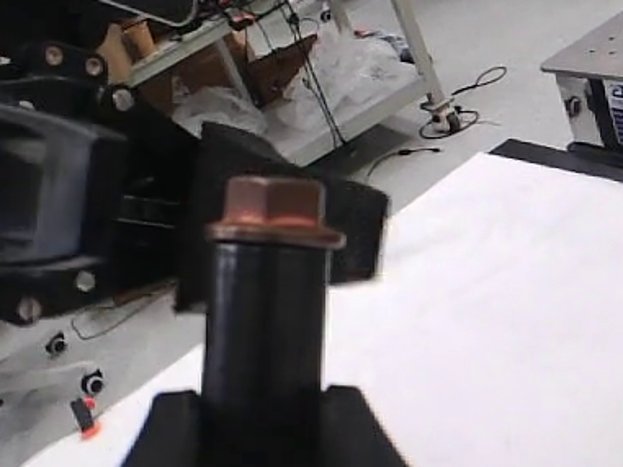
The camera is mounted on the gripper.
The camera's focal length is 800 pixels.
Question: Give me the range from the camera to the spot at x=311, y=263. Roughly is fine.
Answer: 11 centimeters.

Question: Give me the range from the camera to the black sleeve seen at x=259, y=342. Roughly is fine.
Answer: 11 centimeters.

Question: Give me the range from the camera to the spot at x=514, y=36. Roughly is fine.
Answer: 333 centimeters.

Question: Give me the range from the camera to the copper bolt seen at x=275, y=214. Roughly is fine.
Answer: 11 centimeters.

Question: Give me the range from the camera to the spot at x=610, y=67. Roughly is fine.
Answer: 76 centimeters.

